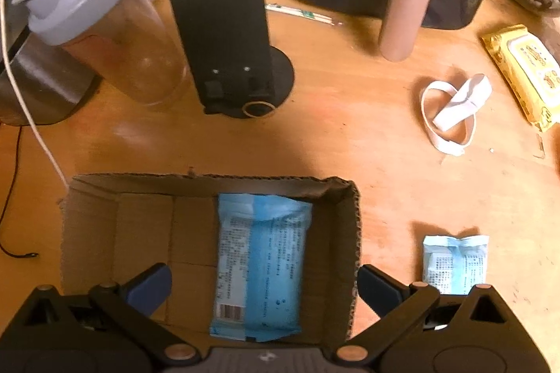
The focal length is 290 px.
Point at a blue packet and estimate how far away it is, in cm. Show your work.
Position in the image: (263, 230)
Opposite edges: (218, 265), (301, 271)
Size in the image = sqrt((301 - 218)^2 + (271 - 265)^2) = 83 px
Physical size ≈ 6.8 cm
Depth = focal length * physical size / size in the image = 290 * 6.8 / 83 = 23.8 cm
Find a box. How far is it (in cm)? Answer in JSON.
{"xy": [123, 223], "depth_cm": 27.1}
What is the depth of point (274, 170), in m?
0.265
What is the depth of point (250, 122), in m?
0.275
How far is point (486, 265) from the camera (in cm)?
22.3
